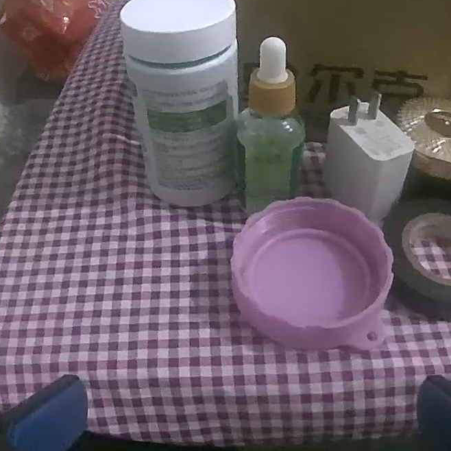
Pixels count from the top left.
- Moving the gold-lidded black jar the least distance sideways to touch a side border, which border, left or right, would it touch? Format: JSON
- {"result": "right"}
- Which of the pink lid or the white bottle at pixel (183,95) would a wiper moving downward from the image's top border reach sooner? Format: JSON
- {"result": "the white bottle"}
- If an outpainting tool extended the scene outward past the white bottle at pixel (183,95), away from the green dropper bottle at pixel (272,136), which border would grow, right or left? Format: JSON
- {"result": "left"}
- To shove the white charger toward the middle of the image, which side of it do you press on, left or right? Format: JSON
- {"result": "right"}
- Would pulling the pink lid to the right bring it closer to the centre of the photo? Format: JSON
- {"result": "no"}
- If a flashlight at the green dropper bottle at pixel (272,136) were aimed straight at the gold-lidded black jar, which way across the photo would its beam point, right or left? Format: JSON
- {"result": "right"}
